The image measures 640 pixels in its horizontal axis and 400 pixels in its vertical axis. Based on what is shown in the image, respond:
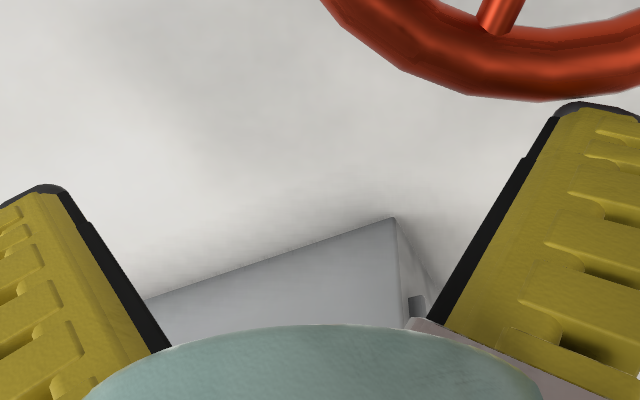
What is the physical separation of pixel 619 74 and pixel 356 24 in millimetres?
54

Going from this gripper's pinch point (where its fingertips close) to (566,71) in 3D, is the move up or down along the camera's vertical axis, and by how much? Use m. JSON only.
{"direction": "up", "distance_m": 0.025}

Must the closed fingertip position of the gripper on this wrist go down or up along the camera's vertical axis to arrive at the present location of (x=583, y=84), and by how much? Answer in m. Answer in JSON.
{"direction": "up", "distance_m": 0.022}

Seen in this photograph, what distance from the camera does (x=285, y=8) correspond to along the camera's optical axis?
0.19 m

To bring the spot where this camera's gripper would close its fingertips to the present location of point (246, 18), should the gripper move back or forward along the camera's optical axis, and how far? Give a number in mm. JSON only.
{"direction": "forward", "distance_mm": 76}

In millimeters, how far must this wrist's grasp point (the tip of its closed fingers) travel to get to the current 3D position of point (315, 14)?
105

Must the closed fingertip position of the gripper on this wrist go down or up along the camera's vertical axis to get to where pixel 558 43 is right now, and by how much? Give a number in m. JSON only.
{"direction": "up", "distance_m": 0.030}

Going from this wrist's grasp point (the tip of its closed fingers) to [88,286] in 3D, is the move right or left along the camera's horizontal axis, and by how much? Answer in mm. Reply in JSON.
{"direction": "left", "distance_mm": 38}

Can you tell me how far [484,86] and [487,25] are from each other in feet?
0.04

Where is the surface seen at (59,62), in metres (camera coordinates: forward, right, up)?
(0.213, -0.120, 0.064)

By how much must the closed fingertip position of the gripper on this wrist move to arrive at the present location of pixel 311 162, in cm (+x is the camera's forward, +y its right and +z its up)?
(12.3, -0.2, 1.8)

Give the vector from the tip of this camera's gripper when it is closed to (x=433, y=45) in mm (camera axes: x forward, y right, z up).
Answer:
(-26, 26, 29)

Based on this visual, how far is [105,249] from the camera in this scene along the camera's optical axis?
91 millimetres

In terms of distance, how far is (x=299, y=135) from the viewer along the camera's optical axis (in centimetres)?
23.1

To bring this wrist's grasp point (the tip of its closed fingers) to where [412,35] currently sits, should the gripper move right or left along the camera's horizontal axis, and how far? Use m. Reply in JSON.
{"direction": "right", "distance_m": 0.021}

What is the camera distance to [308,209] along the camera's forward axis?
0.26 metres

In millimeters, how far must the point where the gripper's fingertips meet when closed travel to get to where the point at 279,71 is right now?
108

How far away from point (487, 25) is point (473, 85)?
0.01m

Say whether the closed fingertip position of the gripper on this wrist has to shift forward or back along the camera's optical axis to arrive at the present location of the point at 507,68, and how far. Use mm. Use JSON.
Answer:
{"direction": "back", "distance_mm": 24}

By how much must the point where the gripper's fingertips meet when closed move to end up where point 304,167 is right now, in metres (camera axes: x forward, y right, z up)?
(0.125, -0.005, 0.016)
